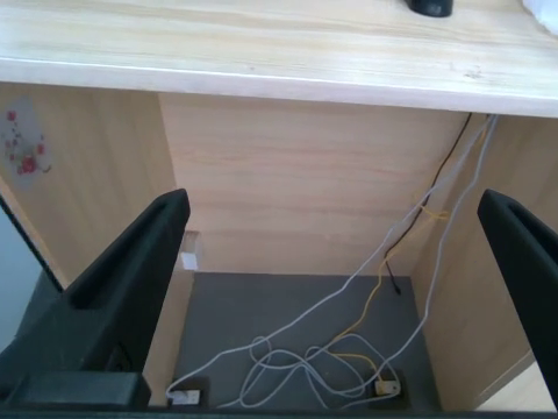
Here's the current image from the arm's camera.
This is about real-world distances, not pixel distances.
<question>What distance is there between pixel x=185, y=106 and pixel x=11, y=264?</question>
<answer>78.8 cm</answer>
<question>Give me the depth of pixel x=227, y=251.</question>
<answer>123.6 cm</answer>
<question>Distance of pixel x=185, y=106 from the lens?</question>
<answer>88.0 cm</answer>
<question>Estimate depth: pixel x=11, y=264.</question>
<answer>122.5 cm</answer>
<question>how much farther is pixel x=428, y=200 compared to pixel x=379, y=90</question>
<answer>75.6 cm</answer>
